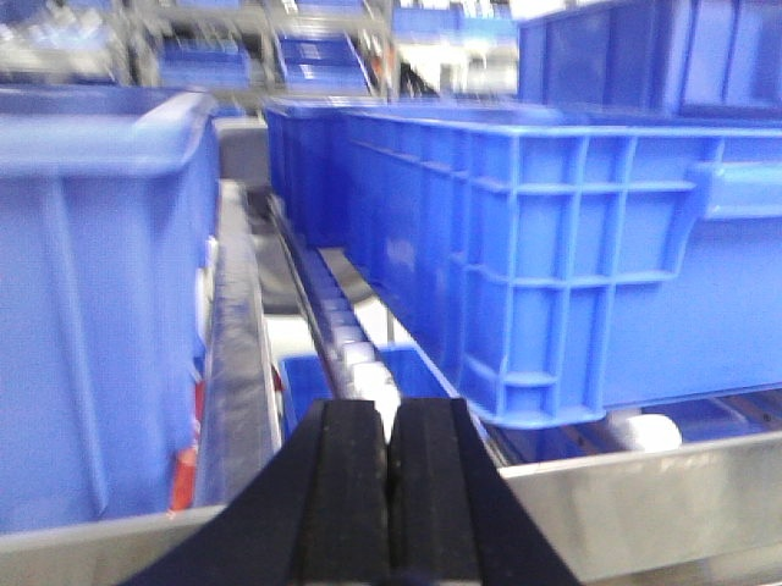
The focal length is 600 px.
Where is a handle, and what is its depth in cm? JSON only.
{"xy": [737, 189], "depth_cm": 30.1}
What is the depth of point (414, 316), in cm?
45.6
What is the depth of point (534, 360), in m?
0.33
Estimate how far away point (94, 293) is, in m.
0.22
